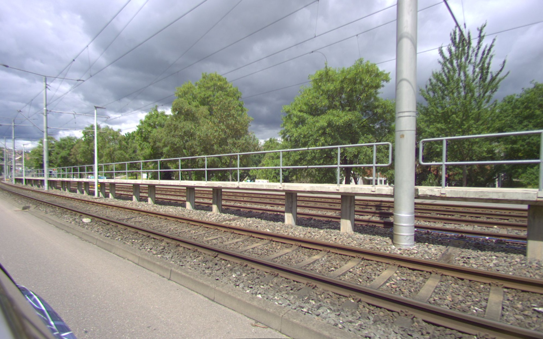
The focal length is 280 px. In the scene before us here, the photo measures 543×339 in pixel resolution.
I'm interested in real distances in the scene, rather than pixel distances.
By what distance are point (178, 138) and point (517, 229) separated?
29154 millimetres

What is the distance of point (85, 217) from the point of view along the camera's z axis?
31.4 feet

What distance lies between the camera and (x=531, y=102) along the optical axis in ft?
117

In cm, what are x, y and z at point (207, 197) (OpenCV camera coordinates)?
(-315, 148, 1474)

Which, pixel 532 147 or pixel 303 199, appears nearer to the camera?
pixel 303 199

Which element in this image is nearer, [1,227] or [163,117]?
[1,227]

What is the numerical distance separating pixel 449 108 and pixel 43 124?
34.4 meters

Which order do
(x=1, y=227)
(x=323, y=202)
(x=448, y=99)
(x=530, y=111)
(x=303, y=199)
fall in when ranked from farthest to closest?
(x=530, y=111) > (x=448, y=99) > (x=303, y=199) > (x=323, y=202) > (x=1, y=227)

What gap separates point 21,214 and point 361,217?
1224cm

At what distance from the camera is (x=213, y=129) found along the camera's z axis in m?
28.3

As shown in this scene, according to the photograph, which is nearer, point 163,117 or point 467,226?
point 467,226

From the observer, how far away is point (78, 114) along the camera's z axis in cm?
2896

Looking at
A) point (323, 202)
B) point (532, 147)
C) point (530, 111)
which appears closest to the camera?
point (323, 202)

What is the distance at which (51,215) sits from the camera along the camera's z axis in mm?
9652

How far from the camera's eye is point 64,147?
6793cm

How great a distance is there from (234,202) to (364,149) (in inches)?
608

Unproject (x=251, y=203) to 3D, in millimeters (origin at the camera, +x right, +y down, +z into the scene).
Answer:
(-680, 1501, 12494)

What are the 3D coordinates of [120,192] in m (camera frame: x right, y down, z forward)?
(-11.48, 1.84, 22.10)

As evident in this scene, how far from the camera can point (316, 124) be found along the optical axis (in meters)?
24.5

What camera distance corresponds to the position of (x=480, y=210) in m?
9.62

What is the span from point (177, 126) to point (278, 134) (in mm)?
10685

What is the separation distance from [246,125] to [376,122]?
1432 cm

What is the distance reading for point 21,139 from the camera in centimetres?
4834
